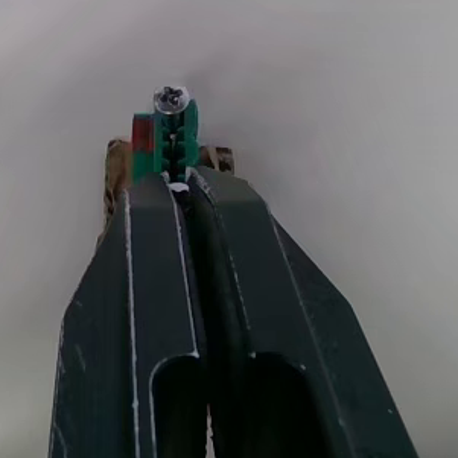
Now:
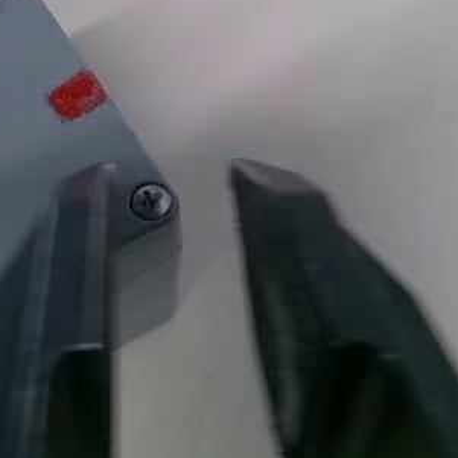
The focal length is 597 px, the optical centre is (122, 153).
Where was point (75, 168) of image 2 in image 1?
moved
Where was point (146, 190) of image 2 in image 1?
moved
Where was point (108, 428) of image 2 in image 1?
on the gripper
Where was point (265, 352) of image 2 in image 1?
on the gripper
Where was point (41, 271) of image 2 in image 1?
on the gripper
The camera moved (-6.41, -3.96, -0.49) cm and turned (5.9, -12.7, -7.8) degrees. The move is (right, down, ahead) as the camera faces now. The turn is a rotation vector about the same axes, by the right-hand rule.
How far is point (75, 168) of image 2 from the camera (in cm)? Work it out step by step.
In image 1: it moved, so can't triangulate
Depth ≈ 11.4 cm
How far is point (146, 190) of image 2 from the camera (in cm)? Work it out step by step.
In image 1: it moved, so can't triangulate
Depth ≈ 10.9 cm
